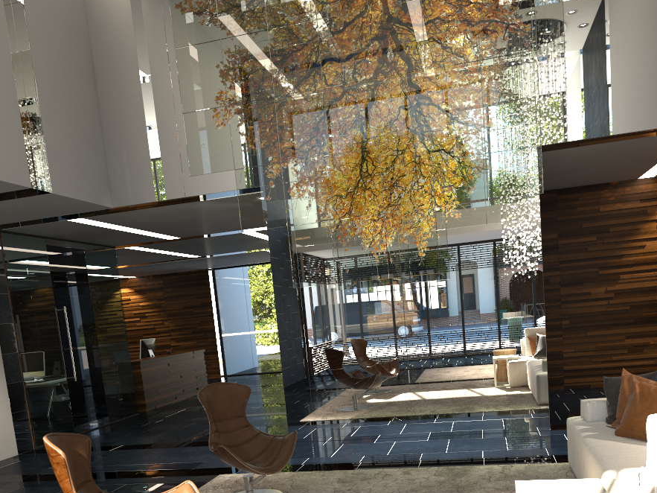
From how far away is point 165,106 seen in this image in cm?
754

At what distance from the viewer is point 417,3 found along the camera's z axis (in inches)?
238

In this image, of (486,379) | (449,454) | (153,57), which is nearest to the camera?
(449,454)

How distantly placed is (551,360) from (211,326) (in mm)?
9748

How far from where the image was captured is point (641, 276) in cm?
896

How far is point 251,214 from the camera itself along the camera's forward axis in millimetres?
6246

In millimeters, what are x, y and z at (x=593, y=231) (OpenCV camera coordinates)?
(3657, -180, 9146)

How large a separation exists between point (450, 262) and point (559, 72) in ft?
6.51

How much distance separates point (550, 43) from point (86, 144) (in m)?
4.78

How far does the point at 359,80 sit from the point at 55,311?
5.53m

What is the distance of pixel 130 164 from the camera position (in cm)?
760

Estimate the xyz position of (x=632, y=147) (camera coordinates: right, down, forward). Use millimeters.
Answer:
(3148, -986, 7060)

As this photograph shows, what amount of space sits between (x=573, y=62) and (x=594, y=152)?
1.02 meters

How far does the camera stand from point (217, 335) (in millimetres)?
16692

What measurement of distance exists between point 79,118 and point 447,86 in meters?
3.89

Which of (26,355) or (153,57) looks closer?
(153,57)

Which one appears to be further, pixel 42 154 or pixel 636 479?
pixel 42 154

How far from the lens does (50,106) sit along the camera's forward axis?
6.84 metres

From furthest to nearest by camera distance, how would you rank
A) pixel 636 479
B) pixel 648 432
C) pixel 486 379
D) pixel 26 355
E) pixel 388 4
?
pixel 26 355
pixel 486 379
pixel 388 4
pixel 636 479
pixel 648 432

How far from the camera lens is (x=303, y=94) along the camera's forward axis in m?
6.21

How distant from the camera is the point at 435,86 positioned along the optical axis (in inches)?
234

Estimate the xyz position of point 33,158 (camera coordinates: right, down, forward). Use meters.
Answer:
(-2.76, -0.78, 6.42)
